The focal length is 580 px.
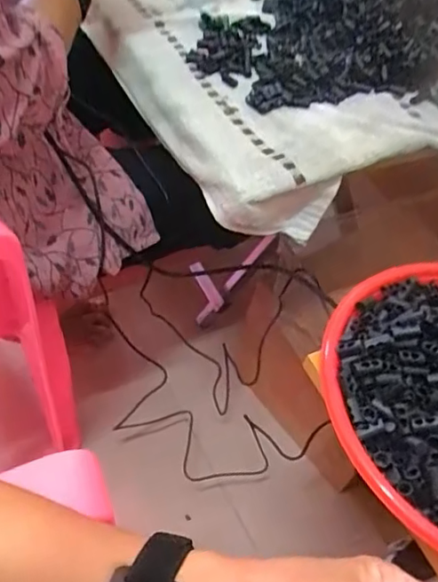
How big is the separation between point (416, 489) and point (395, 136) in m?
0.377

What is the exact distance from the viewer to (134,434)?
906 millimetres

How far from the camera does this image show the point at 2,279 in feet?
1.888

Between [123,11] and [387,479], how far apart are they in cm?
59.0

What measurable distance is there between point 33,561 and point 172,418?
648mm

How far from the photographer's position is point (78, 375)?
3.134ft

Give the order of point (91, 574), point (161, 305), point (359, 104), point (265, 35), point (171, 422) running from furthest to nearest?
point (161, 305), point (171, 422), point (265, 35), point (359, 104), point (91, 574)

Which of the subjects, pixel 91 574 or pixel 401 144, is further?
pixel 401 144

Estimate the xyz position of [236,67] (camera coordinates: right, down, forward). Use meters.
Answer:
(0.019, -0.251, 0.664)

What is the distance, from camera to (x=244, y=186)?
1.778 ft

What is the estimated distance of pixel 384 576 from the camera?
271 mm

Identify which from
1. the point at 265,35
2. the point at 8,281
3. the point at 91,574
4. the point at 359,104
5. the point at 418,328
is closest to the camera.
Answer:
the point at 91,574

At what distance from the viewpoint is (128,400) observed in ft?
3.128

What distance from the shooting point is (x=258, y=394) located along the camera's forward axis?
36.60 inches

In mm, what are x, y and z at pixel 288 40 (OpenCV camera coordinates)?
(83, -304, 722)

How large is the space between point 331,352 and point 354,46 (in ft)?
1.472

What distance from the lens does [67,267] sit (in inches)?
24.47

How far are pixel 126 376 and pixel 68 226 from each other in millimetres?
415

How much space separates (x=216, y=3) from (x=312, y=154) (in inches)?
12.25

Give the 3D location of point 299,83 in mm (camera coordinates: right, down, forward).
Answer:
(87, -225, 646)

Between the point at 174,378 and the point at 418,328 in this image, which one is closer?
the point at 418,328

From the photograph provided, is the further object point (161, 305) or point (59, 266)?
point (161, 305)

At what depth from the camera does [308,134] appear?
590 mm
